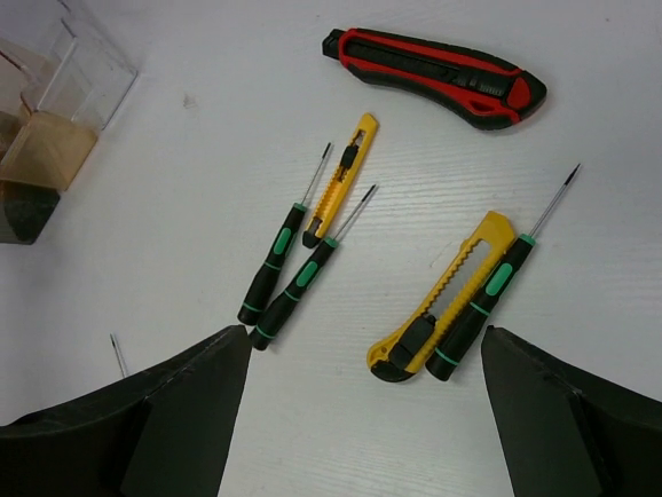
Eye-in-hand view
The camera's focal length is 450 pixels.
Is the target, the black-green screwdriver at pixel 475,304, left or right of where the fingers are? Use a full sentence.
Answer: Relative to the end effector, the black-green screwdriver at pixel 475,304 falls on the right.
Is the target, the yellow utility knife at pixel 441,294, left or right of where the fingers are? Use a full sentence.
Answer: Relative to the end effector, the yellow utility knife at pixel 441,294 falls on the right.
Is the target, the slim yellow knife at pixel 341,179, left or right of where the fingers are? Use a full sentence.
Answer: Relative to the end effector, the slim yellow knife at pixel 341,179 falls on the left.
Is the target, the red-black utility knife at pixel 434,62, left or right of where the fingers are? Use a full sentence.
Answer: Relative to the end effector, the red-black utility knife at pixel 434,62 falls on the right.
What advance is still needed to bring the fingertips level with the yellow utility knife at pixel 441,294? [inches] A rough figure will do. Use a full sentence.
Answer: To be level with the yellow utility knife at pixel 441,294, the gripper must still advance 4 inches.
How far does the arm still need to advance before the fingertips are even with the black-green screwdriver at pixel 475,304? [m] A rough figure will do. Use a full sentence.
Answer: The axial distance from the jaws to the black-green screwdriver at pixel 475,304 is 0.08 metres.
